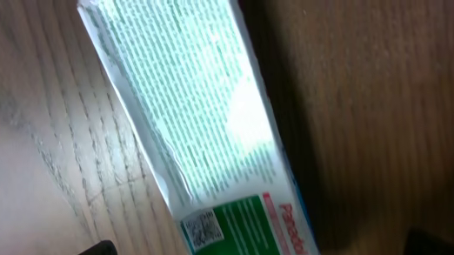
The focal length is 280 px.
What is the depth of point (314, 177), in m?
0.125
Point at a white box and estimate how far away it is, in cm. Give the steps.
Pixel: (206, 130)
Edges: (149, 163), (272, 110)
Span in the image = sqrt((272 - 149)^2 + (163 - 110)^2) = 134 px
Actual span ≈ 5.0 cm
Distance from the camera = focal length * actual span / span in the image = 280 * 5.0 / 134 = 10.4 cm
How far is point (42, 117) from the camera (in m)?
0.139
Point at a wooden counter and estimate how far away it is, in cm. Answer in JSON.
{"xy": [396, 104], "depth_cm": 11.4}
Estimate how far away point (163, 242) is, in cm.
14.5
